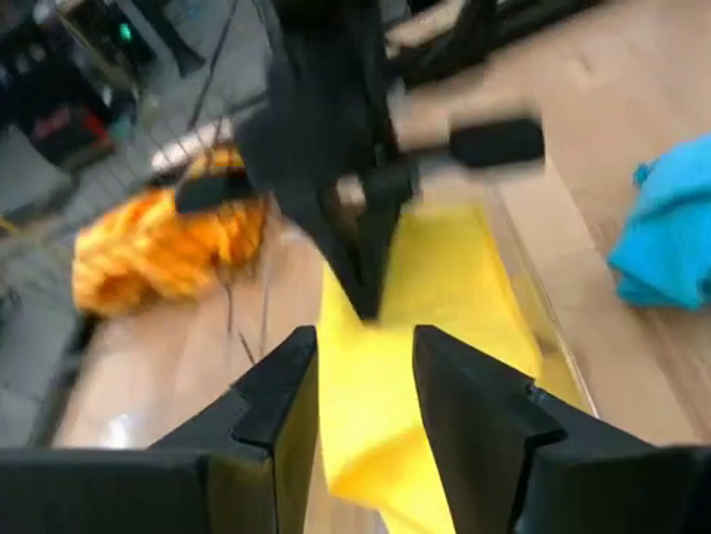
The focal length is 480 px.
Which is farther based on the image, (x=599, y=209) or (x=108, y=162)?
(x=108, y=162)

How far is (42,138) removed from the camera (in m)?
3.353

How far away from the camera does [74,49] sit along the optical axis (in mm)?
3713

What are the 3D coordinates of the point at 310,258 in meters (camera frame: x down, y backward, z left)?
(-0.008, -0.479, 0.046)

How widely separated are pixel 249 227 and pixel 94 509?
0.487m

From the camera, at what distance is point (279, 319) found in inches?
17.55

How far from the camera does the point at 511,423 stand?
64mm

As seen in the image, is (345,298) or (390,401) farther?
(345,298)

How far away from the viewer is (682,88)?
1.330ft

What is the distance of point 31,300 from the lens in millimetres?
2626

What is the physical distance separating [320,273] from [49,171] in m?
4.433

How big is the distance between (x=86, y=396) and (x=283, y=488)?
0.527m

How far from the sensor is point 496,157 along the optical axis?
0.217 metres

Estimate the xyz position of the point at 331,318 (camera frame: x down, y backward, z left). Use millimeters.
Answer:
(32, -301, 16)

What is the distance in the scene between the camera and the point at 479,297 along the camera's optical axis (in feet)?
0.902

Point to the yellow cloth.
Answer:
(437, 297)

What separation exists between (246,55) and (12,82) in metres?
1.850

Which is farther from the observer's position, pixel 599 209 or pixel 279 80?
pixel 599 209
